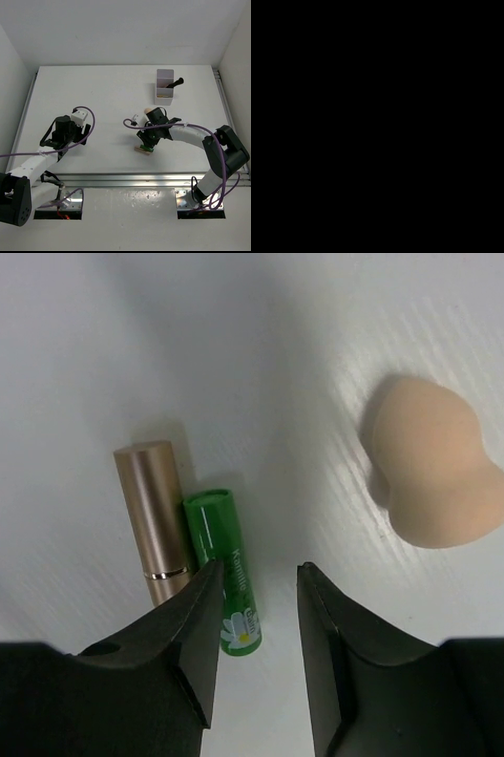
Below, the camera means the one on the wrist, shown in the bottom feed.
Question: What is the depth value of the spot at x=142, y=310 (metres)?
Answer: 0.146 m

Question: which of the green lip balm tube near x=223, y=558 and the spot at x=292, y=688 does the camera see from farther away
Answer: the spot at x=292, y=688

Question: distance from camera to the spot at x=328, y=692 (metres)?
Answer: 0.083 m

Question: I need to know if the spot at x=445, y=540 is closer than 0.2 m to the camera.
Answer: yes

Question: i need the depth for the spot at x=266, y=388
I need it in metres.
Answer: 0.151 m

